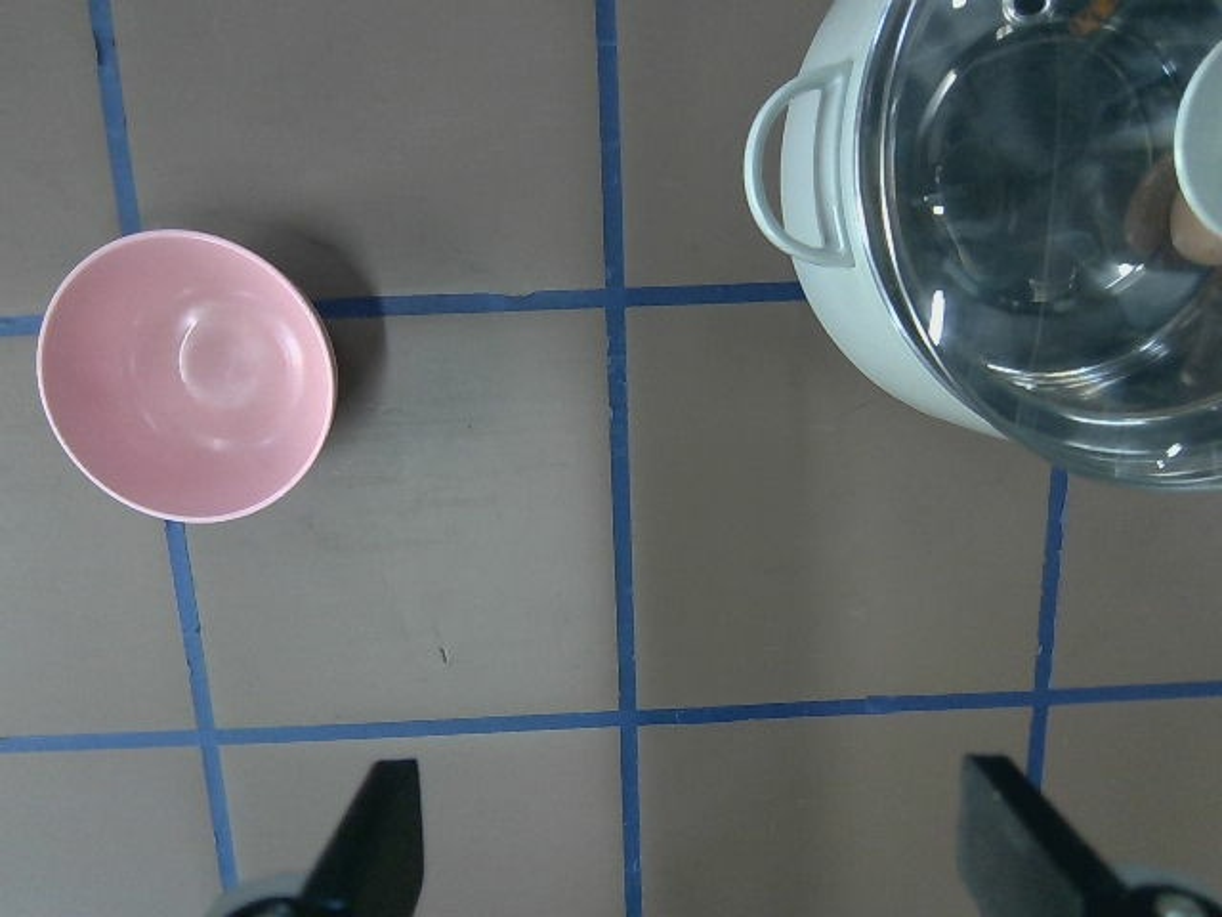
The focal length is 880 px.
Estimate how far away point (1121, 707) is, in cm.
51.3
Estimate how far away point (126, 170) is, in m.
0.435
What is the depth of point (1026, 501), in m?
0.484
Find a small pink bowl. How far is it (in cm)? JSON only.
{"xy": [186, 373], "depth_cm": 44.8}
